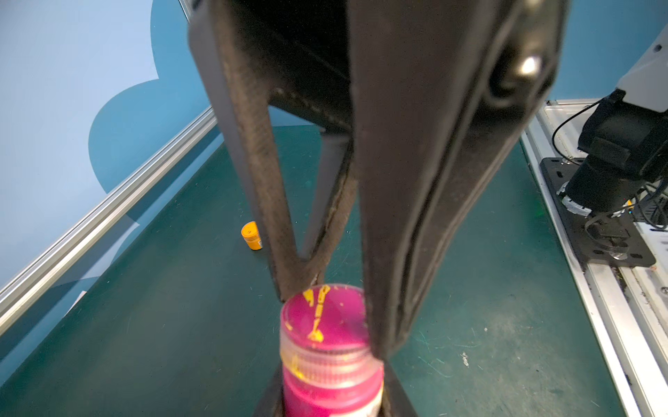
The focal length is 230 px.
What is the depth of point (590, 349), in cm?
24.1
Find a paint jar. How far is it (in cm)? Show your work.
Pixel: (316, 319)
Edge pixels: (280, 350), (370, 350)
Apparent span = 370 − 280 = 90 px
True span ≈ 2.6 cm
Depth = focal length × true span / apparent span = 230 × 2.6 / 90 = 6.6 cm
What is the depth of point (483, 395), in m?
0.23
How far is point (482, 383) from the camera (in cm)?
23.6
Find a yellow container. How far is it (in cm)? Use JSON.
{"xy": [249, 235], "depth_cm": 36.7}
